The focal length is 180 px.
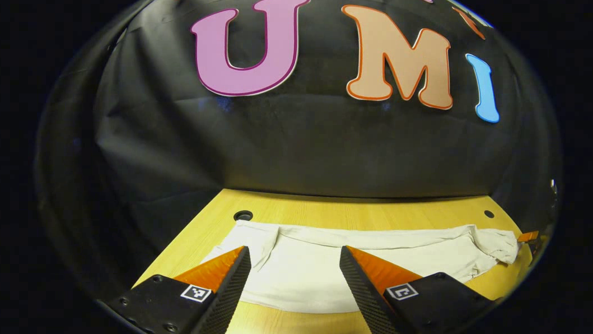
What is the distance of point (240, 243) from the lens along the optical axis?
0.351m

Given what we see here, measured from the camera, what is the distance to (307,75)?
0.333 m

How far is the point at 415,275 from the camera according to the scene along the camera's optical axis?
7.3cm

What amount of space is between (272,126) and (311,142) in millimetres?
98

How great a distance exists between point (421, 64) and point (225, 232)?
65.8 centimetres

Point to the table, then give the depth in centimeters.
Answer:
(330, 217), 43.1 centimeters

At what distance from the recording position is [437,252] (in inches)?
10.38

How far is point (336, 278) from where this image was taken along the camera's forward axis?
251mm

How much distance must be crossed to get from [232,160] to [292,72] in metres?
0.304

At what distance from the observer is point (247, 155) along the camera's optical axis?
461 millimetres

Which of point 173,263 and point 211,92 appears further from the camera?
point 211,92

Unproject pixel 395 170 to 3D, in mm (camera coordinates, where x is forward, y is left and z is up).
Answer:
(407, -250, -7)

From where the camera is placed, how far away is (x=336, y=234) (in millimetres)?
358

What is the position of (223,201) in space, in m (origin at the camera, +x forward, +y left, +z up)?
(0.501, 0.220, -0.117)

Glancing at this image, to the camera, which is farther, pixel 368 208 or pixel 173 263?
pixel 368 208

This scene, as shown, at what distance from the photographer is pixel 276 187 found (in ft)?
1.656

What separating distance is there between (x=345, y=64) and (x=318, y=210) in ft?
1.337

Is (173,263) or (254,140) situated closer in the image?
(173,263)
